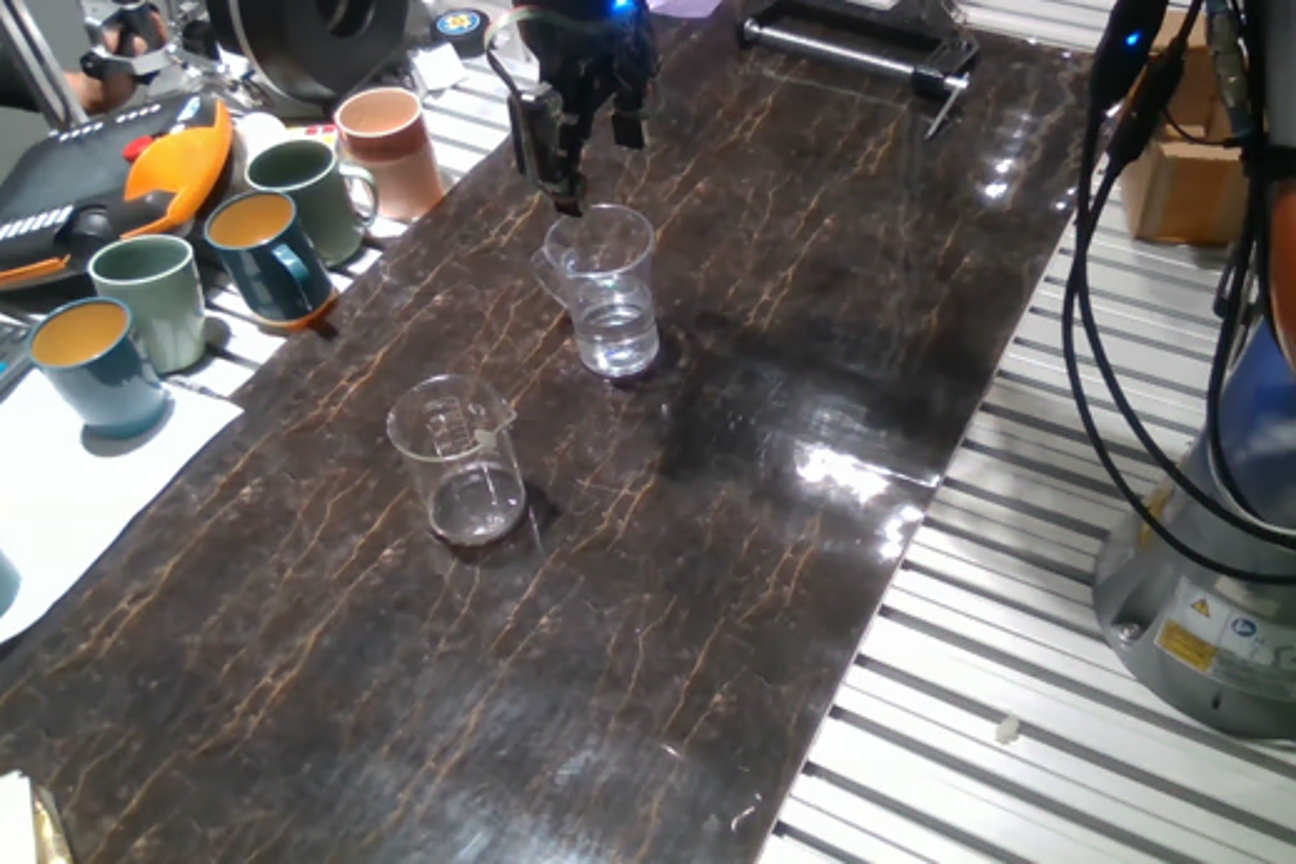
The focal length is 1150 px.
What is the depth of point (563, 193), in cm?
78.6
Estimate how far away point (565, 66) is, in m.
0.734
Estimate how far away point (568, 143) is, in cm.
76.4
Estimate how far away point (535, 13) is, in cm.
70.8
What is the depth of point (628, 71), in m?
0.791
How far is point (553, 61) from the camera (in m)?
0.728
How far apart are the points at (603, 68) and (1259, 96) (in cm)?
42.9
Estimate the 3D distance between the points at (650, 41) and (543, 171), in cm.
13.9
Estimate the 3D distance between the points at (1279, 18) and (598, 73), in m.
0.437
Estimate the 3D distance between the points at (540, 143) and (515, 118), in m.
0.022
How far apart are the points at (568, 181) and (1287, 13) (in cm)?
46.4
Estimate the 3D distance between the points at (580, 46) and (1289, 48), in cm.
41.6
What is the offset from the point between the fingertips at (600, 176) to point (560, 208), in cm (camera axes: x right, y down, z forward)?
-2.2, 3.1, -4.0
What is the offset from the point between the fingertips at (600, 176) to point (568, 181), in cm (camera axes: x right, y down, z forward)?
-1.5, 1.4, -5.3
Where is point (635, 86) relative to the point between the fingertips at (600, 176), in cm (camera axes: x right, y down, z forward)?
2.9, -5.7, -3.0
